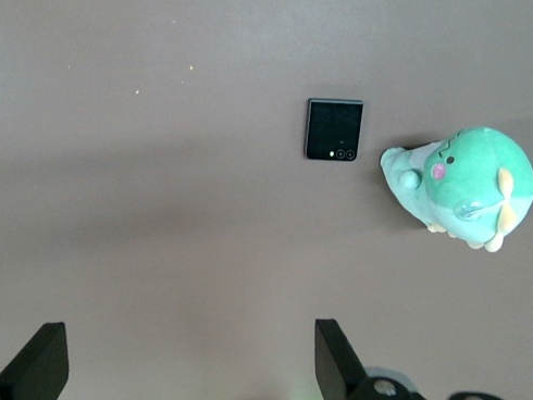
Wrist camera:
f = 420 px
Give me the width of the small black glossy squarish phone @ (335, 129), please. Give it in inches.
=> About 2.8 inches.
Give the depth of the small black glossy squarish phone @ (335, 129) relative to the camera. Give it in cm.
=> 57.2 centimeters or so.
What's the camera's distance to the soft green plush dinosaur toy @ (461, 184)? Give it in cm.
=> 42.8 centimeters, roughly.
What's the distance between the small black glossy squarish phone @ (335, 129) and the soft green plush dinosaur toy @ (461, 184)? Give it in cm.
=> It comes to 18.4 centimeters.
